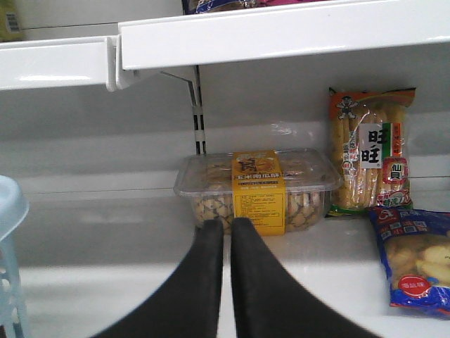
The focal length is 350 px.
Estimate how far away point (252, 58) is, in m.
0.216
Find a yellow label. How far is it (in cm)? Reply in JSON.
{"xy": [256, 186], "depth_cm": 47.9}
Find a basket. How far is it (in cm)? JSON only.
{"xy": [8, 212], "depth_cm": 23.1}
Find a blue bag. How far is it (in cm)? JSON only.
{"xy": [418, 257], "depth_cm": 40.3}
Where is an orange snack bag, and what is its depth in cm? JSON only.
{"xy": [369, 148], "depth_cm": 54.2}
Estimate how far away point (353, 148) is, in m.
0.545
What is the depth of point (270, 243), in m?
0.503
